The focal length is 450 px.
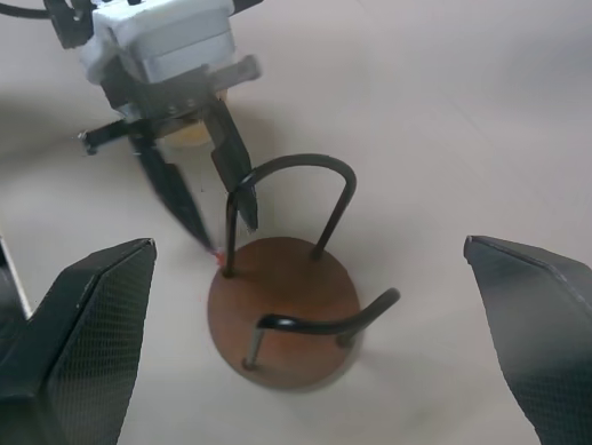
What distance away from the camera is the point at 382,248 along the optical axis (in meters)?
0.34

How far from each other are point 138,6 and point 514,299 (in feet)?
0.55

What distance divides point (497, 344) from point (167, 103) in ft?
0.61

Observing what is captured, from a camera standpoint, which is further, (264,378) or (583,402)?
(264,378)

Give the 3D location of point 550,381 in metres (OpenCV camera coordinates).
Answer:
(0.041, 0.026, 0.076)

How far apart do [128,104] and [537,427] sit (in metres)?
0.22

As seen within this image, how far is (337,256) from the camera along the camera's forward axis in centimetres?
33.0

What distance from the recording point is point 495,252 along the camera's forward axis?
0.305 feet

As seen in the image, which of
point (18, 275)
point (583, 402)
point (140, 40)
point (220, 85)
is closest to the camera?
point (583, 402)

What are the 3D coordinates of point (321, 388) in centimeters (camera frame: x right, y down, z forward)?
(1.6, 10.6, 29.1)

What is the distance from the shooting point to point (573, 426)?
0.235 feet

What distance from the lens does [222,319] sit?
29.8 cm

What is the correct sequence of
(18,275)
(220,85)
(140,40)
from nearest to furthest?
(140,40), (220,85), (18,275)

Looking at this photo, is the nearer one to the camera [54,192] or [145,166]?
[145,166]

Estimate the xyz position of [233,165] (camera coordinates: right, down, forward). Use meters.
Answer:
(-0.037, -0.034, 0.267)

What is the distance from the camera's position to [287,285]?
31.4 centimetres

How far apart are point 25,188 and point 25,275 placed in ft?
0.23

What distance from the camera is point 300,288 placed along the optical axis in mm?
314

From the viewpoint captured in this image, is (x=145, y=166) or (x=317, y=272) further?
(x=317, y=272)

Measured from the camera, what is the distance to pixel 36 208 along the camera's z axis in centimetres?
31.5

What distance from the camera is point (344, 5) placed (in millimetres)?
456

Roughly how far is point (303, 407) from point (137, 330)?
221 millimetres

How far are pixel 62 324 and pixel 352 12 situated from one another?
0.46m
